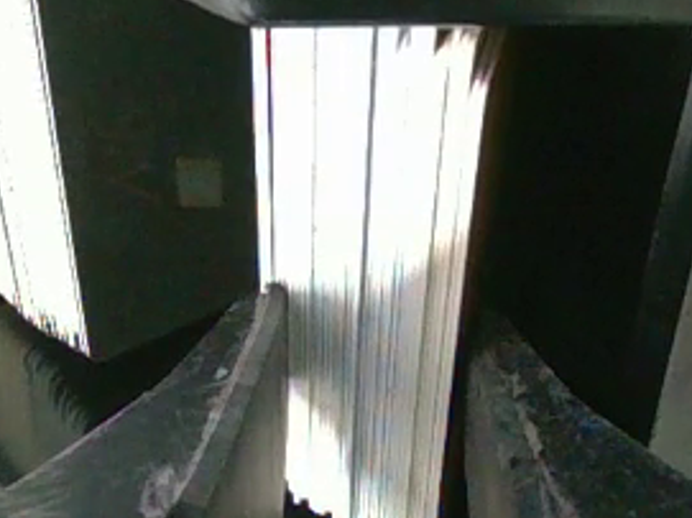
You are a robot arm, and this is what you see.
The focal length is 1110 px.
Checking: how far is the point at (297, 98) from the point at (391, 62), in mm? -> 17 millimetres
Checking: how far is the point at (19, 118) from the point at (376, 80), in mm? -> 68 millimetres
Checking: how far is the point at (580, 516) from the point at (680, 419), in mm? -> 43 millimetres
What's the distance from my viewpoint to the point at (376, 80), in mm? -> 120 millimetres
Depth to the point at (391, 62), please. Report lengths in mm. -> 118 millimetres
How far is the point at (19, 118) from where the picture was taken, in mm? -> 164 millimetres
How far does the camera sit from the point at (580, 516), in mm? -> 76 millimetres
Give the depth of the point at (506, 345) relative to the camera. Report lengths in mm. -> 119 millimetres
